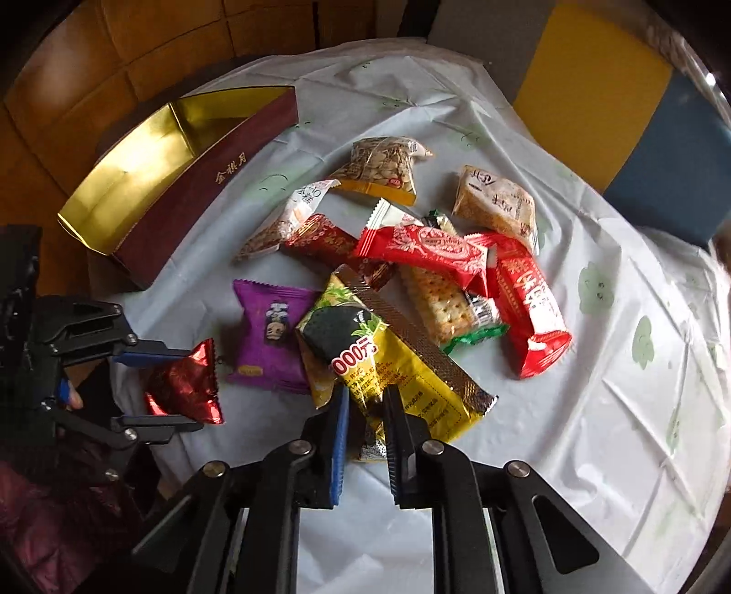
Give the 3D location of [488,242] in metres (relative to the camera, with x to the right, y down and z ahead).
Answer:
(0.096, -0.059, 0.196)

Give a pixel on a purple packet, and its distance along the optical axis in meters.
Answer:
(270,334), 0.145 meters

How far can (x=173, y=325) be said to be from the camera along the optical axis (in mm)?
175

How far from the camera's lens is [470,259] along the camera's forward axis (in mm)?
162

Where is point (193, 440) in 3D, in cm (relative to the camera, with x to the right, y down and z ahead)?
(-11.0, 7.9, 14.6)

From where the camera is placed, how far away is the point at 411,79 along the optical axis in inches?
13.22

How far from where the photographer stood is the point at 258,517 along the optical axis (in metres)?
0.05

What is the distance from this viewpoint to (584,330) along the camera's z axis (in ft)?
0.60

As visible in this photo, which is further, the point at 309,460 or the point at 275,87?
the point at 275,87

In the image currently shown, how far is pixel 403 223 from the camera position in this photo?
0.580ft

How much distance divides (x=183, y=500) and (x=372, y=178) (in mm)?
233

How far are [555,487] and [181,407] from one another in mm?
253

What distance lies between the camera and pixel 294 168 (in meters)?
0.23

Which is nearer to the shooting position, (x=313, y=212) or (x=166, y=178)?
(x=313, y=212)

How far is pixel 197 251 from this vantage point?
201 mm

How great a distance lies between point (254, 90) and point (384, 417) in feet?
1.28

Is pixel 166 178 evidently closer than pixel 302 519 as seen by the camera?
No

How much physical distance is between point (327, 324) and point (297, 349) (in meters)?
0.02

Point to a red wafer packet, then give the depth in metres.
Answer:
(421, 251), 0.159 metres

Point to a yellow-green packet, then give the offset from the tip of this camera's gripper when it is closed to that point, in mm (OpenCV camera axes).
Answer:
(402, 366), offset (17, -15, -1)
